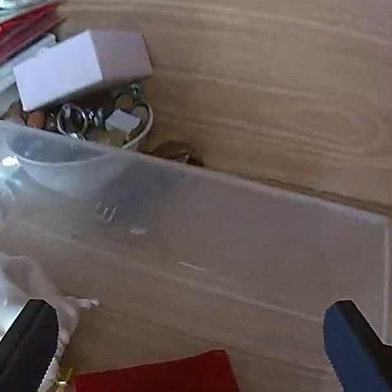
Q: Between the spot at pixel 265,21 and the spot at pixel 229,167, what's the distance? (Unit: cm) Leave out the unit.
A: 12.4
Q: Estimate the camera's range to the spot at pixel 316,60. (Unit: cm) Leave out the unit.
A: 25.7
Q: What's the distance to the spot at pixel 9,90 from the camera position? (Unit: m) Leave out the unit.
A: 0.257
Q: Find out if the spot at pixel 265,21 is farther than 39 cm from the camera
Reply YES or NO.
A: NO
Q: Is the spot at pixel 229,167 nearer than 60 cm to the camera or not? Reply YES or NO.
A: YES
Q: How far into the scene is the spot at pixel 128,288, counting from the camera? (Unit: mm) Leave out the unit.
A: 235
